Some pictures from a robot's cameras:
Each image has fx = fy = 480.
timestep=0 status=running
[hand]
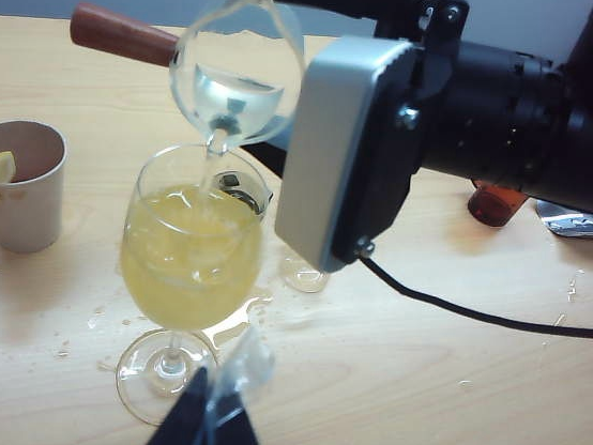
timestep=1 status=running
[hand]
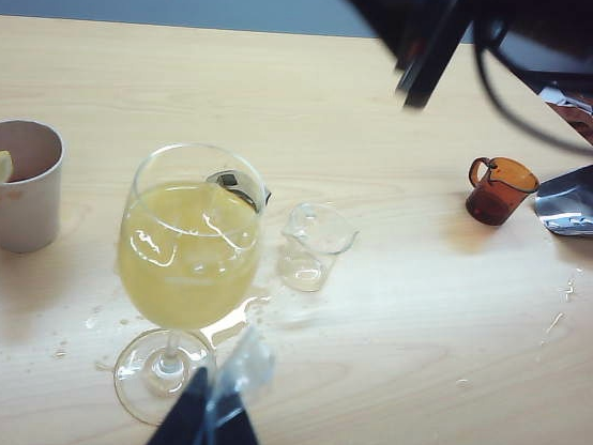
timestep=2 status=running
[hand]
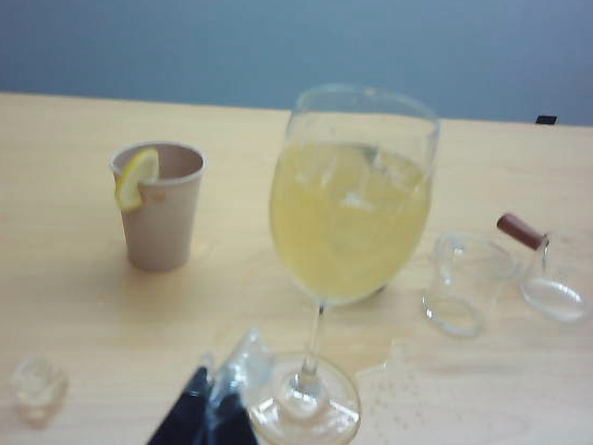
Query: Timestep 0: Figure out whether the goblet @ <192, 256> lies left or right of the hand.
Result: left
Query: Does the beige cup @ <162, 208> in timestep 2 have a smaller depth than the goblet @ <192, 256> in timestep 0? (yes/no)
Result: no
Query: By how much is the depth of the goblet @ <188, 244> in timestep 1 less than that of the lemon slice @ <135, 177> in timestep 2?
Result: 10.7 centimeters
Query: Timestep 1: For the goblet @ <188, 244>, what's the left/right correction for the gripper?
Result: left 2.7 centimeters
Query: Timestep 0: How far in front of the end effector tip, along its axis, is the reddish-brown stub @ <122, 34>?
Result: roughly 15.8 centimeters
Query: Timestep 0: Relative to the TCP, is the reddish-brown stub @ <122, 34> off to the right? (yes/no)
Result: no
